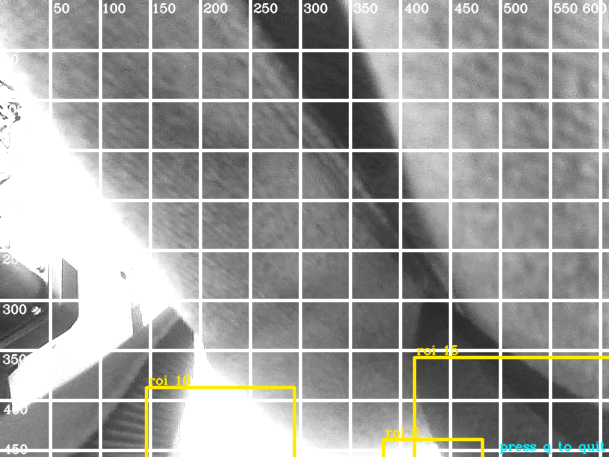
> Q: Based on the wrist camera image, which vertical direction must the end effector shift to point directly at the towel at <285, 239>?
Up.
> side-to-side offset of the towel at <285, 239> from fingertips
Left: 0.4 centimeters.
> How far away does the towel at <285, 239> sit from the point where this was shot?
~10.4 centimeters.
